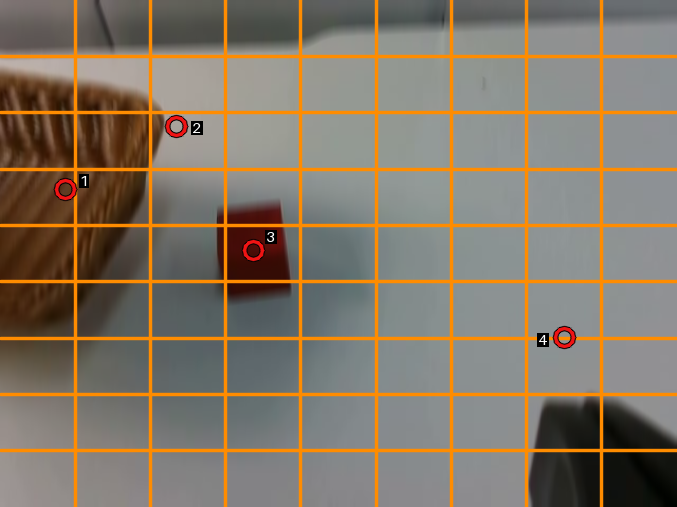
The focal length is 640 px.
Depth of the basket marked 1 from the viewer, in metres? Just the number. 0.561
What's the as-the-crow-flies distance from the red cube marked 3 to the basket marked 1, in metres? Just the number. 0.209
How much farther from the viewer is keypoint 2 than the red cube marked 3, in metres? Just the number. 0.188
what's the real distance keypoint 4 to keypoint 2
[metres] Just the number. 0.421
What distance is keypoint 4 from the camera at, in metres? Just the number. 0.459
